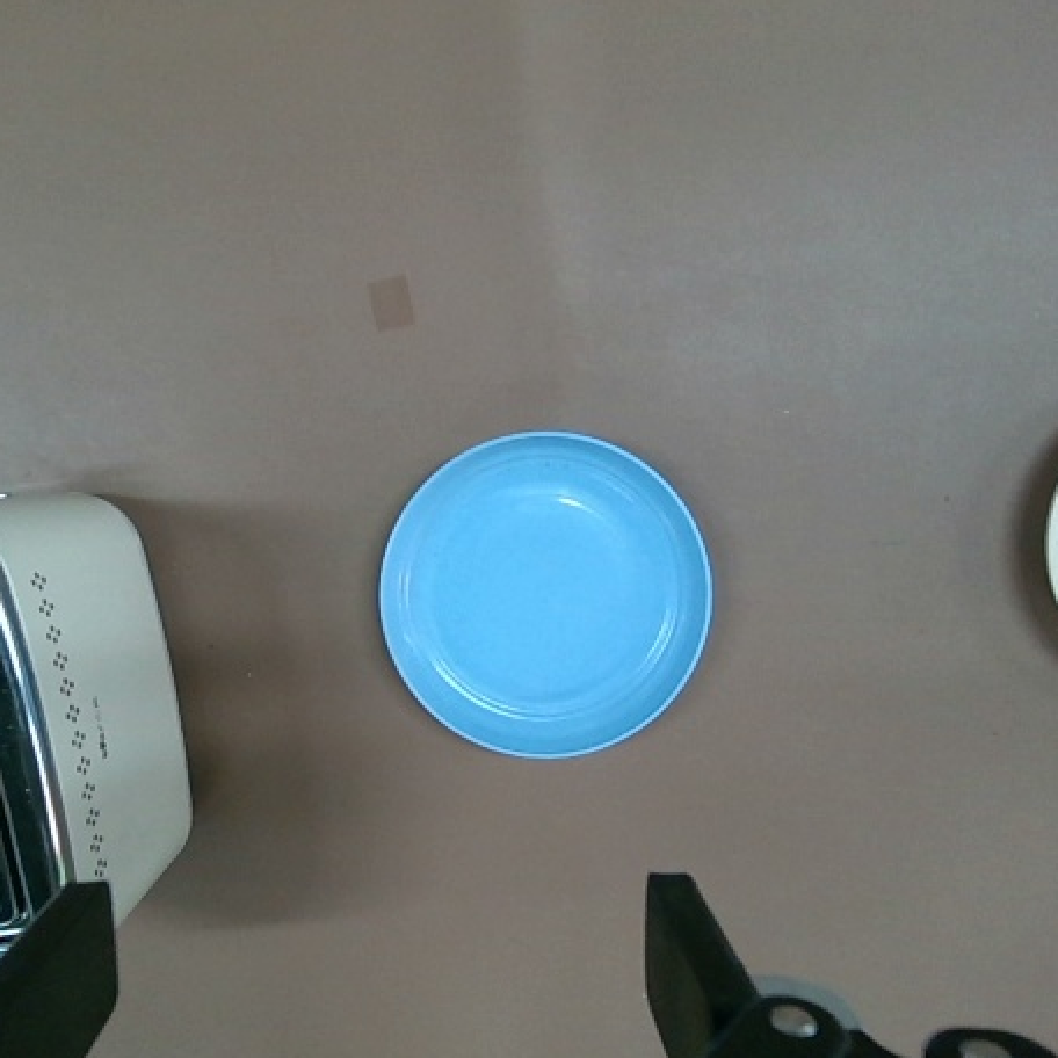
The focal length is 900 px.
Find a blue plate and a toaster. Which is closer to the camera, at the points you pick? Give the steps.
Blue plate: pixel (546, 564), depth ~ 55.3 cm
Toaster: pixel (15, 588), depth ~ 40.9 cm
Compare the depths: 40.9 < 55.3
Answer: toaster
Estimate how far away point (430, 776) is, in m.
0.580
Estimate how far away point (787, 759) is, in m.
0.566
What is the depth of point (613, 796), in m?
0.575
